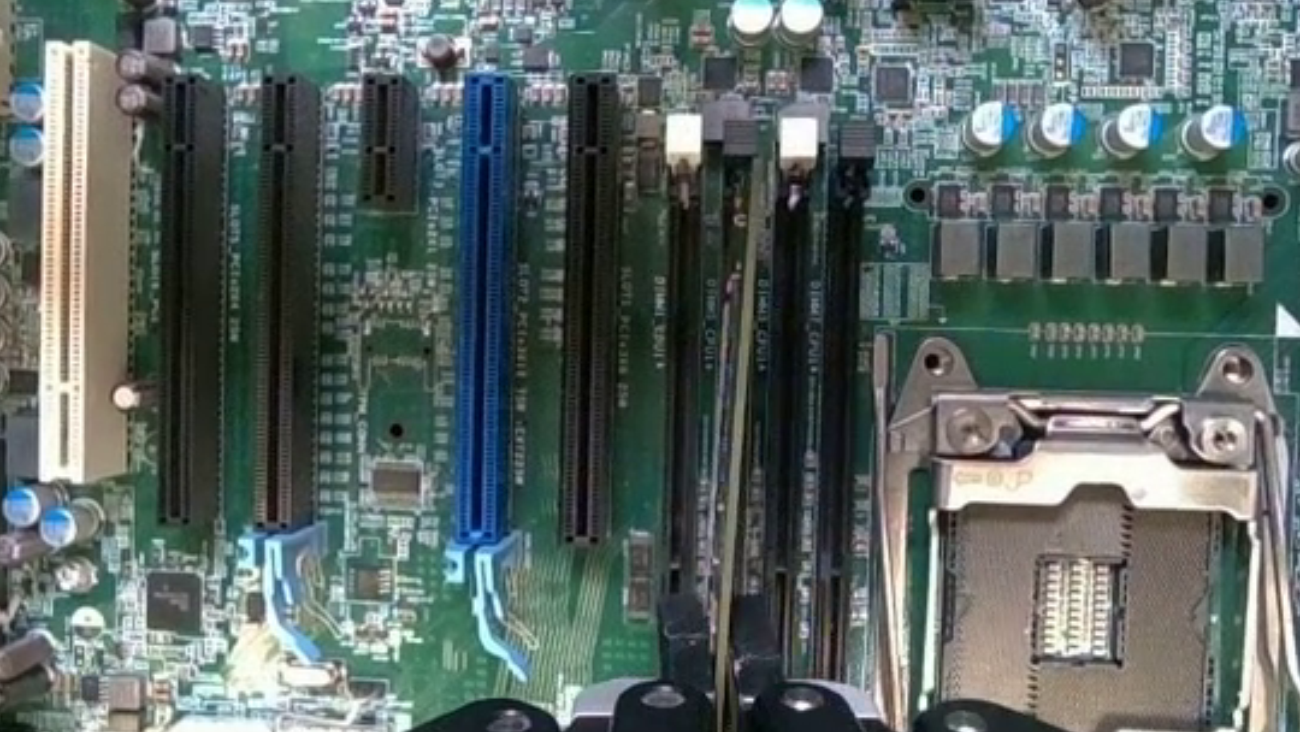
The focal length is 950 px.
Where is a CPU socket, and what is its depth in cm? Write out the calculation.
Position in the image: (1084, 567)
Endpoints: (884, 565), (1289, 578)
Size in pixels = sqrt((1289 - 884)**2 + (578 - 565)**2) = 405 px
True size ~ 7.4 cm
Distance from the camera = focal length * true size / size in pixels = 950 * 7.4 / 405 = 17.4 cm
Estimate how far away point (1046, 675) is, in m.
0.181
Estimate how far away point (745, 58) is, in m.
0.186
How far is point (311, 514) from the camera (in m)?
0.193
